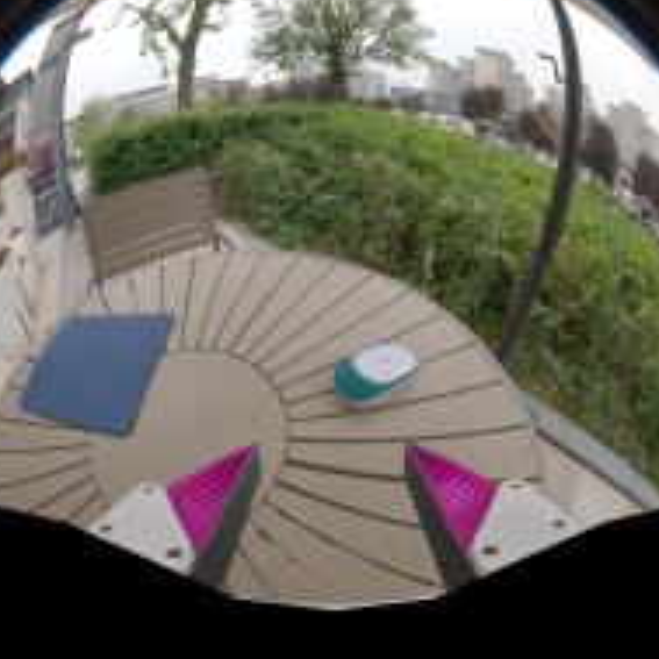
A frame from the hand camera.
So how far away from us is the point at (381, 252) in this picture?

171.3 cm.

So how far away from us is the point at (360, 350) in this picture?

37.8 cm.

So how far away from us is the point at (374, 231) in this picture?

173.9 cm.

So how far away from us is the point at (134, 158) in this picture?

216.9 cm.

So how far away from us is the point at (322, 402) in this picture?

31.7 cm.

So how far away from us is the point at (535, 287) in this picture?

62.6 cm.

